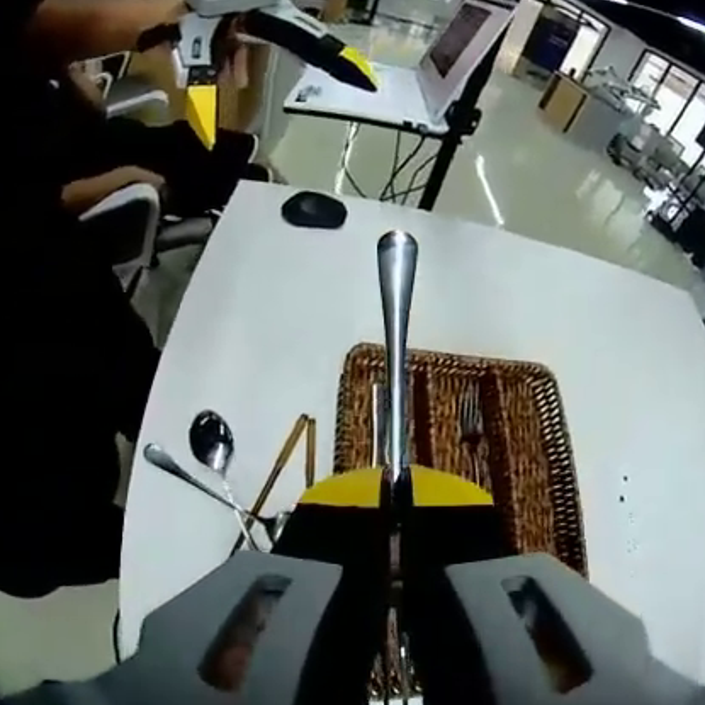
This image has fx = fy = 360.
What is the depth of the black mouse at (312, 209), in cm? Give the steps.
Physical span ≈ 10.3 cm
Endpoints: (281, 207), (347, 212)
Span in the image = √((347 - 281)² + (212 - 207)²) = 66 px
Depth = focal length · physical span / span in the image = 360 · 10.3 / 66 = 56.2 cm
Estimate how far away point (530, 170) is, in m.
3.038
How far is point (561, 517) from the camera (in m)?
0.320
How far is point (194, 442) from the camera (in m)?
0.296
